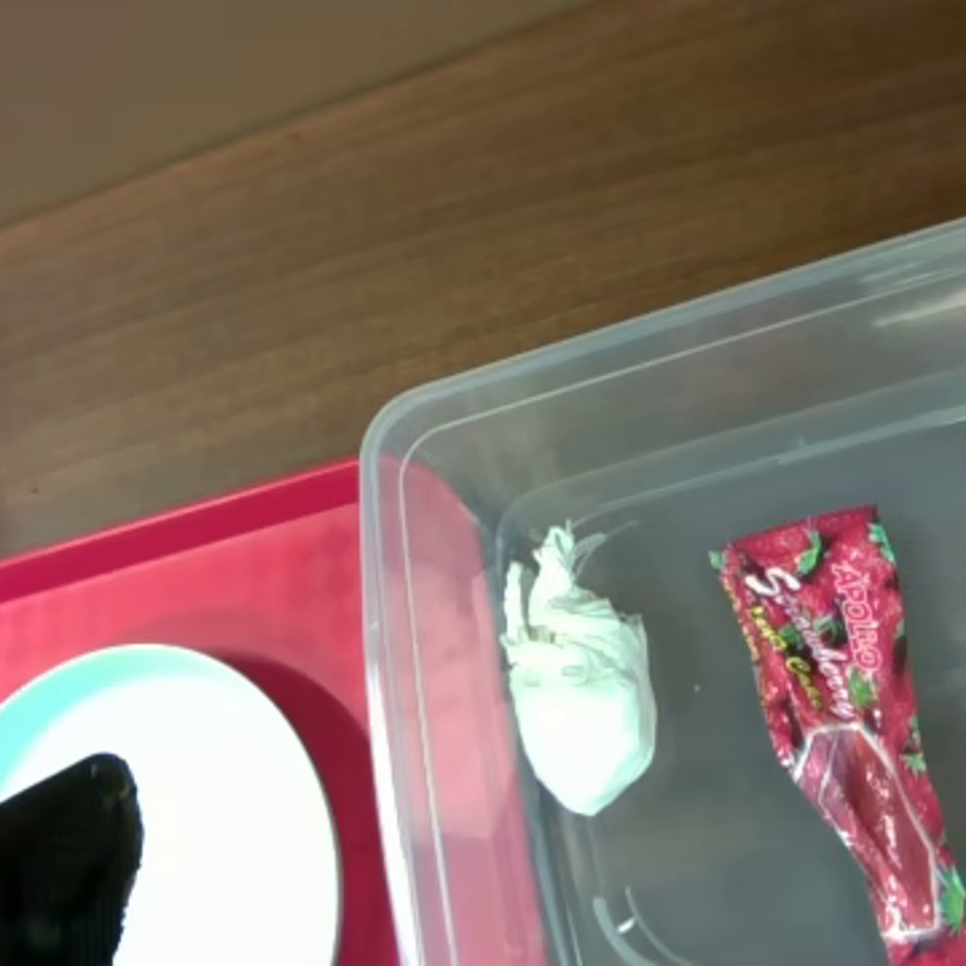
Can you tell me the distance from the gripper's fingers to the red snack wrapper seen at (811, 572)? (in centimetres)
20.5
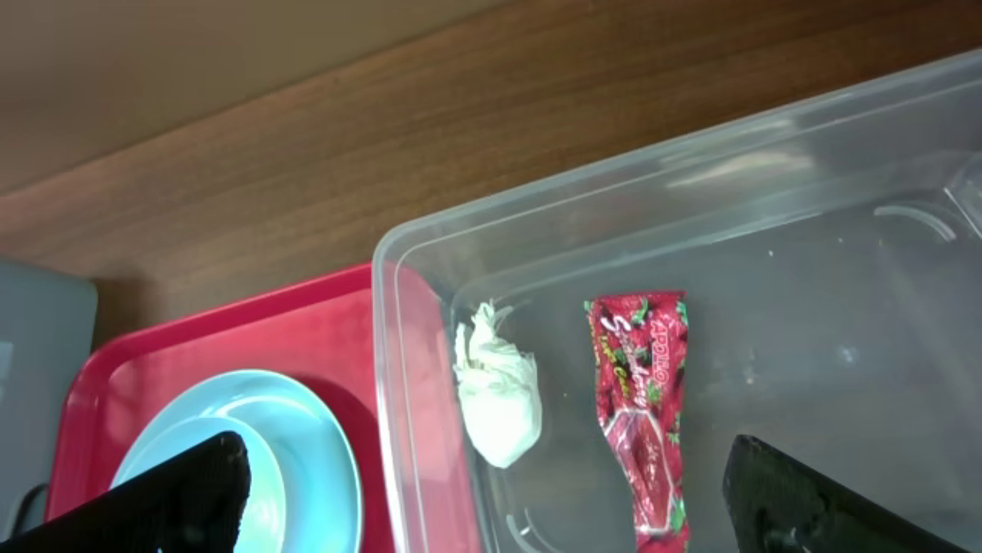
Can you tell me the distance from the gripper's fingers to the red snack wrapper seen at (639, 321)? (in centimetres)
19.5
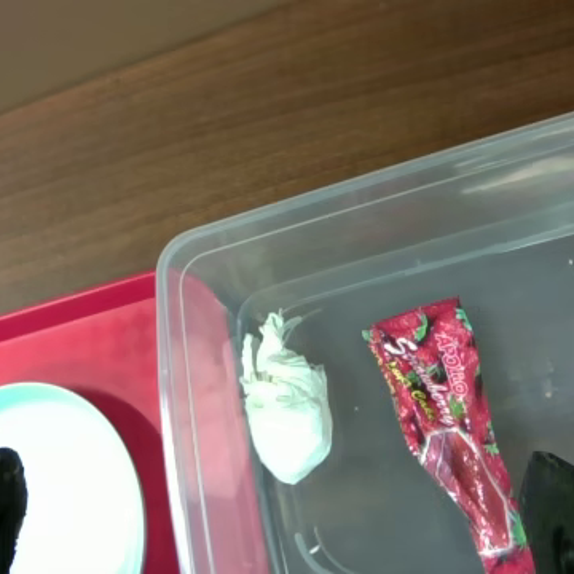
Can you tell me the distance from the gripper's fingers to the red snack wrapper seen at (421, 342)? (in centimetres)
20.4
